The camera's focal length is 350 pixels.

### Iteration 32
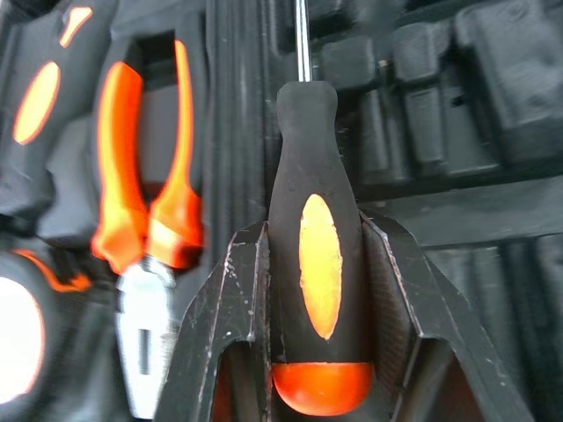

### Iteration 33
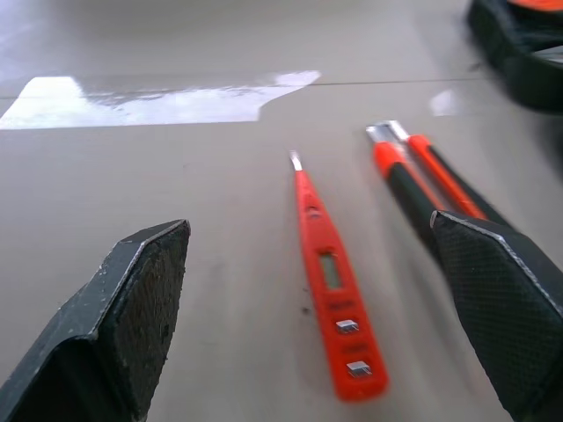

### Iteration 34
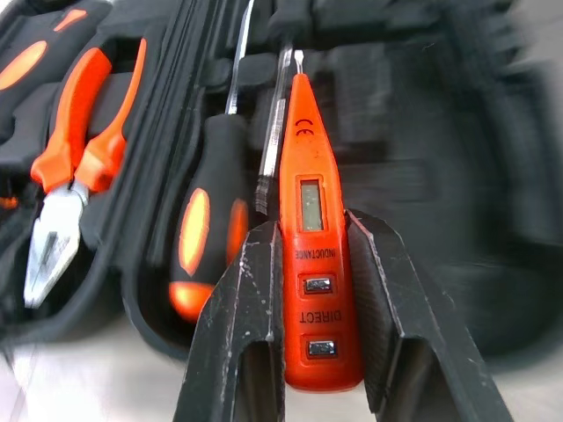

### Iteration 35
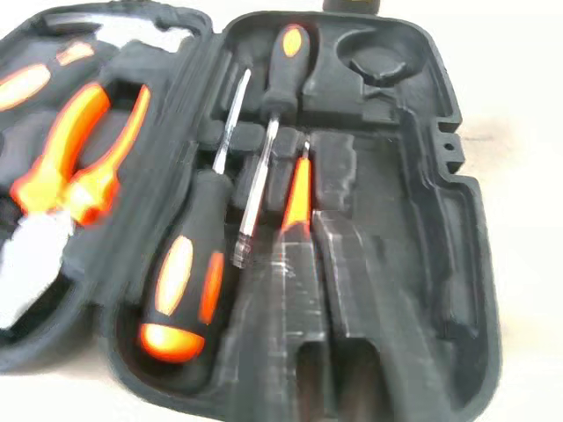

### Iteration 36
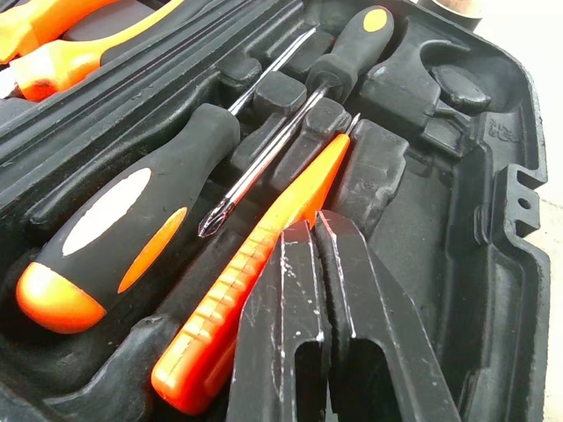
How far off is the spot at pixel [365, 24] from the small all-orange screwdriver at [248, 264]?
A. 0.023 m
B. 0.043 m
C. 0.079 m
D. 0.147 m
D.
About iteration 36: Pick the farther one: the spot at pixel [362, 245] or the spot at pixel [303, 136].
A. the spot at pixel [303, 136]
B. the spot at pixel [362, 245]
A.
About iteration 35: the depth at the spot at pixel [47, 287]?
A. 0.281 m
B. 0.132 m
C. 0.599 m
B.
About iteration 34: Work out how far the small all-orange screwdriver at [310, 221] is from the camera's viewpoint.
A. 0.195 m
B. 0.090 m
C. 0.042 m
B.
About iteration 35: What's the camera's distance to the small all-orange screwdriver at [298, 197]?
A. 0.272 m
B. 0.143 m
B.
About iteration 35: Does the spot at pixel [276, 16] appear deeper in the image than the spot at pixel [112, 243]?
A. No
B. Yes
B.
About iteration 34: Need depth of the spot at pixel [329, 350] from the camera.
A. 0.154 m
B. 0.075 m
B.
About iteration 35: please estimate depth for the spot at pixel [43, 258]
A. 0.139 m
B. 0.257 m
A.
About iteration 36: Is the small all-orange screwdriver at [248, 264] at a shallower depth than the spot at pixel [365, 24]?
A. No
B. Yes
B.
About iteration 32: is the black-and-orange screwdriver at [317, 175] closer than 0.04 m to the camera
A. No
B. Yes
A.
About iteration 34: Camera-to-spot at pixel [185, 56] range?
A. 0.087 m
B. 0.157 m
B.
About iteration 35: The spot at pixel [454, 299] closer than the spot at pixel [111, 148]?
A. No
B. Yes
B.
